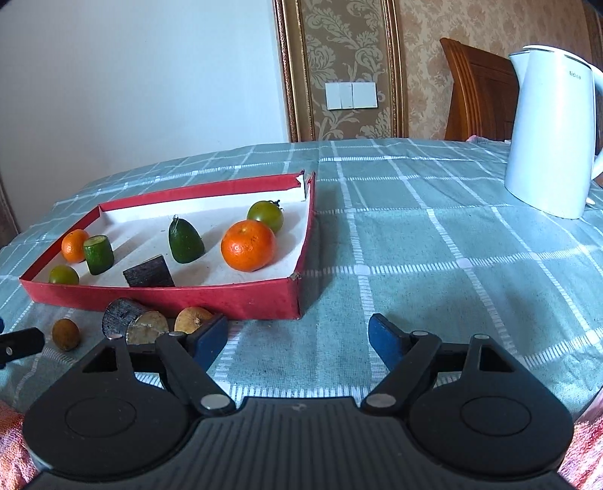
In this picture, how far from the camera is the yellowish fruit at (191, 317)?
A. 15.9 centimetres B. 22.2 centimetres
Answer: A. 15.9 centimetres
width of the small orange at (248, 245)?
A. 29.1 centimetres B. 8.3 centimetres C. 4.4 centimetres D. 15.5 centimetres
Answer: C. 4.4 centimetres
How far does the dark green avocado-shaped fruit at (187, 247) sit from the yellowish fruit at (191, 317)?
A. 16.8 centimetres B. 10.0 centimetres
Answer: B. 10.0 centimetres
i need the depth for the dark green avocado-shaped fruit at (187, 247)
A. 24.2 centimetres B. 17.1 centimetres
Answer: A. 24.2 centimetres
